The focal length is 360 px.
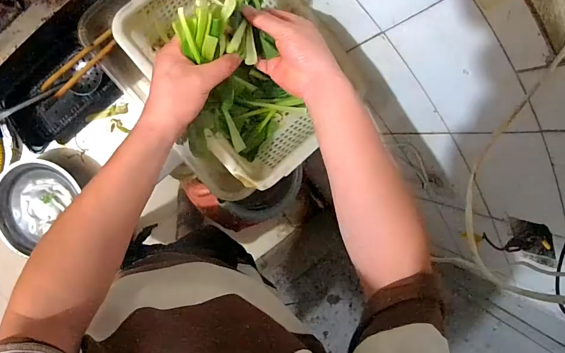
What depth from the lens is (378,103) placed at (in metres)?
0.530

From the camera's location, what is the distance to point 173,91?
12.87 inches

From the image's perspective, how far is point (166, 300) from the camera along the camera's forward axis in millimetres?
352

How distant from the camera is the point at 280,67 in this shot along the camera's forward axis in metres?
0.389

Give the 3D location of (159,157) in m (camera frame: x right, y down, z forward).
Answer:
(-0.118, -0.018, 0.334)

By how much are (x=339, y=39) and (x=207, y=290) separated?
1.206ft

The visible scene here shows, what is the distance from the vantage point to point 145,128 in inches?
12.76

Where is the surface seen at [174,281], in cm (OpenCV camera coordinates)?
(-11.4, 12.0, 38.1)

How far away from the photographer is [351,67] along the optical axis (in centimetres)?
50.2

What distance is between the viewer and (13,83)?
1.363 ft

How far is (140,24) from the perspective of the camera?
17.27 inches

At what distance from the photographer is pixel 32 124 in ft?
1.535

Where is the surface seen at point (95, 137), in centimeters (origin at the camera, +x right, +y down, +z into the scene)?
(-28.9, -5.8, 50.6)
